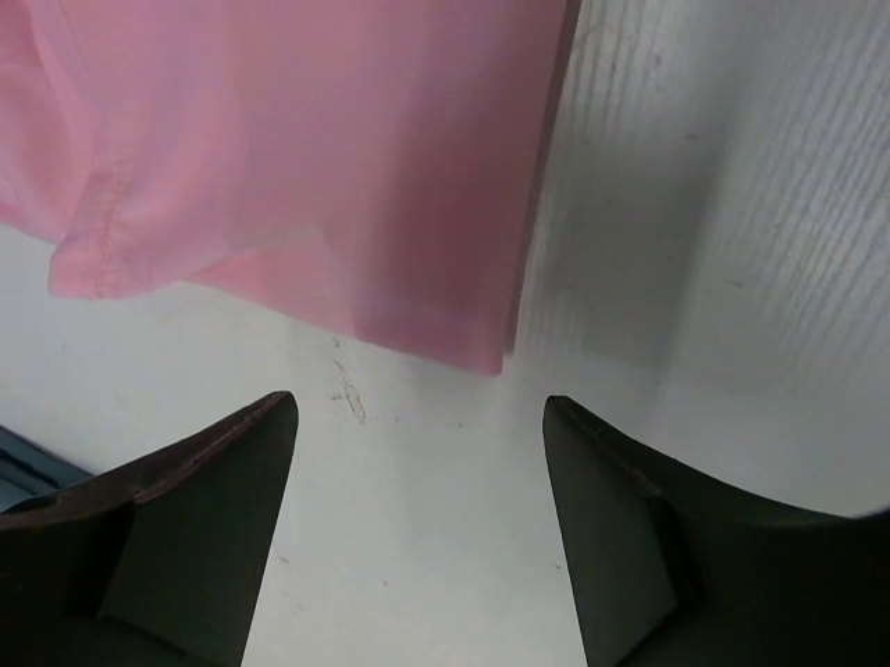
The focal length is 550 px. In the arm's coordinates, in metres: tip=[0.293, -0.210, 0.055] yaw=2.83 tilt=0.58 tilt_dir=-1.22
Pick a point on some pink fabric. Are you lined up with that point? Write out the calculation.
Pink fabric: pixel (323, 160)
Spot straight below the gripper: (467, 346)
Error right in the picture ≈ -0.046 m
Error up in the picture ≈ 0.059 m
Picture right, in the arm's axes = (cos(yaw), sin(yaw)) = (cos(2.83), sin(2.83)) = (-0.952, 0.307)
Picture up, in the arm's axes = (-sin(yaw), cos(yaw)) = (-0.307, -0.952)
Move = error right × picture right + error up × picture up = -0.046 × (-0.952, 0.307) + 0.059 × (-0.307, -0.952) = (0.026, -0.070) m
Target = tip + move = (0.293, -0.210) + (0.026, -0.070) = (0.319, -0.280) m
Distance to move = √(0.026² + (-0.070)²) = 0.075 m
Lined up (within 0.02 m)? 0.075 ≥ 0.02, so no
